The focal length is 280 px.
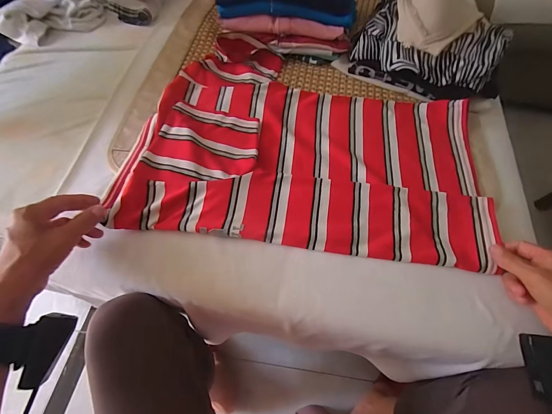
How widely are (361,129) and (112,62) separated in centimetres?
50.5

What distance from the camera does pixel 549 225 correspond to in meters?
0.960

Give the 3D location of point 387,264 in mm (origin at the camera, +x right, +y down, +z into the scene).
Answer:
(157, 81, 391)

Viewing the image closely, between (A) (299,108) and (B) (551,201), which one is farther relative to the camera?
(B) (551,201)

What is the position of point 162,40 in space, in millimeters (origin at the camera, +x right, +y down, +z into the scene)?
(-239, -353, 635)

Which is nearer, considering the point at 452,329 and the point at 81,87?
the point at 452,329

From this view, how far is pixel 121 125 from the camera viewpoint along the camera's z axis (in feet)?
1.656

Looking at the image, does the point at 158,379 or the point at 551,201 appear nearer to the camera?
the point at 158,379

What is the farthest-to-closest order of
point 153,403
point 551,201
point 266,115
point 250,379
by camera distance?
point 551,201 > point 250,379 > point 266,115 > point 153,403

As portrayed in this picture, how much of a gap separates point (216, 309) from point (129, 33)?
607 millimetres

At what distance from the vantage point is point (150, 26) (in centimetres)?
65.6

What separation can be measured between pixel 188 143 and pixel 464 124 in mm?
478

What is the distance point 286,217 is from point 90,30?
0.596 m

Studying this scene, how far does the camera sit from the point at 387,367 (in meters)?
0.559

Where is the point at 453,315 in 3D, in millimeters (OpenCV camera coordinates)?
(238, 145, 365)

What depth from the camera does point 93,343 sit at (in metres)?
0.340

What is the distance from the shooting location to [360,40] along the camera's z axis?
0.560 metres

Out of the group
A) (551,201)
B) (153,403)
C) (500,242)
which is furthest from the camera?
(551,201)

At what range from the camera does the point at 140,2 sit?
65.2 centimetres

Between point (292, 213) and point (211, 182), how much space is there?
0.130 meters

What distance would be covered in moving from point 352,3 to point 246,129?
1.041 ft

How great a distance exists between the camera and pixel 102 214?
0.376 metres

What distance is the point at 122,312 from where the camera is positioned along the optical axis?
1.199 feet
